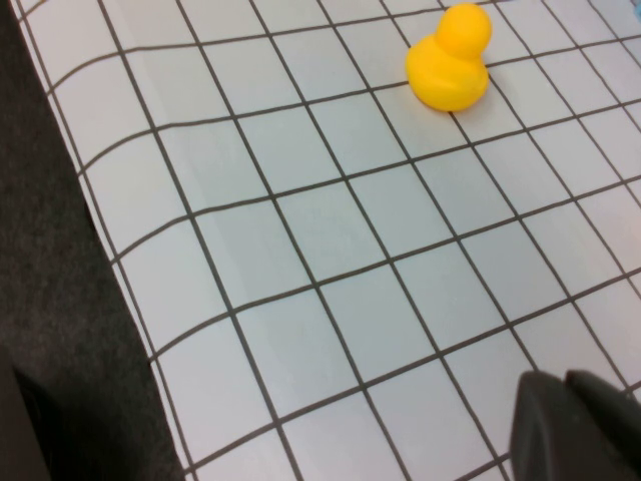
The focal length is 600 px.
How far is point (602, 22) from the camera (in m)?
0.41
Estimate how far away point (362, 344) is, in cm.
25.0
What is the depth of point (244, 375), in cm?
23.1
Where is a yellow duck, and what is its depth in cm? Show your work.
Position in the image: (448, 77)
Edges: (408, 54), (481, 59)
Size in the image = √((481 - 408)² + (59 - 54)²) = 73 px
Real size ≈ 3.8 cm
Distance from the camera = focal length × real size / size in the image = 600 × 3.8 / 73 = 31.2 cm
